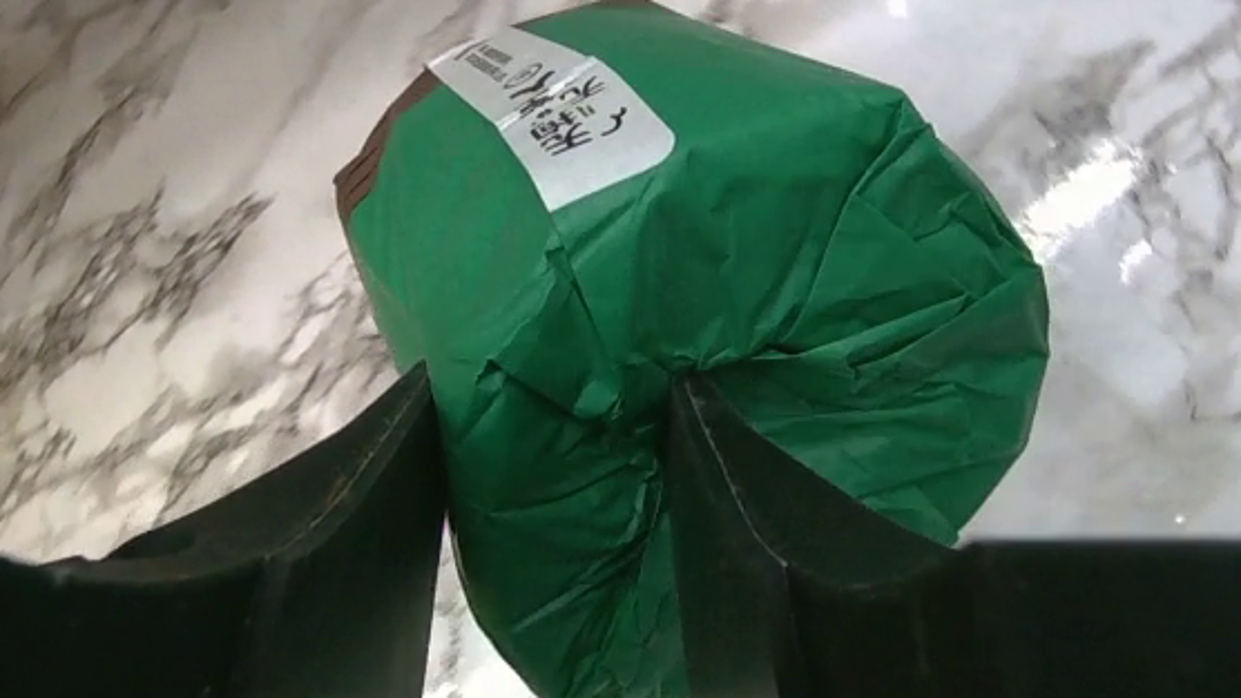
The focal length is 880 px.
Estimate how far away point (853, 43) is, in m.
0.286
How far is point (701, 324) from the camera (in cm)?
12.1
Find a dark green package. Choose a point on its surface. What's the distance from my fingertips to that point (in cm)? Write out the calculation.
Where the fingertips would meet: pixel (559, 384), depth ≈ 14.9 cm
Dark green package: pixel (806, 253), depth ≈ 12.3 cm
Forward = object depth − fingertip depth = 12.3 − 14.9 = -2.6 cm
Right of the fingertips ≈ 3.6 cm
Down from the fingertips ≈ -2.2 cm
Straight-line distance = √(forward² + right² + down²) = √((-2.6)² + 3.6² + (-2.2)²) = 5.0 cm
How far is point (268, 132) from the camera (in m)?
0.352
